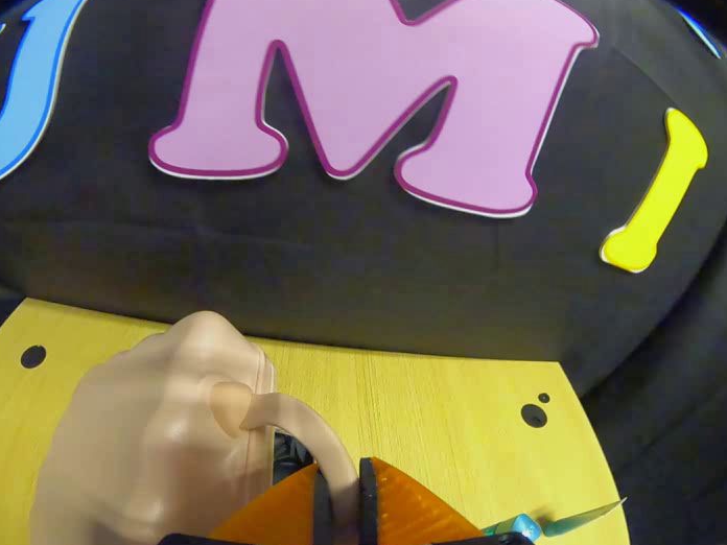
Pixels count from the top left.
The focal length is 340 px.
Depth reading at the spot at pixel x=466, y=203? (Unit: centimetres) No need to be exact. Leave out the unit. Answer: 31
Measure how far the spot at pixel x=127, y=251 and the spot at pixel x=609, y=368 are from each other. (Unit: centimetres) No need to be exact. Leave out the unit. Answer: 97
How much farther than the spot at pixel x=566, y=308 is the spot at pixel x=609, y=368 from the camera? (Unit: centimetres) No need to be exact. Leave out the unit. Answer: 17
camera to the spot at pixel x=481, y=452 distance pls
(Unit: centimetres) No need to be exact. Leave out the unit. Answer: 42
Tell me if the spot at pixel x=397, y=420 is beyond 20 centimeters from the camera. Answer: Yes.
What distance separates the spot at pixel x=576, y=211 from the camera? (Unit: centimetres) No need to be exact. Leave out the unit. Answer: 33
How far from the camera would you say the spot at pixel x=127, y=251 is? (Unit: centimetres) No need to be exact. Leave out the unit. Answer: 31
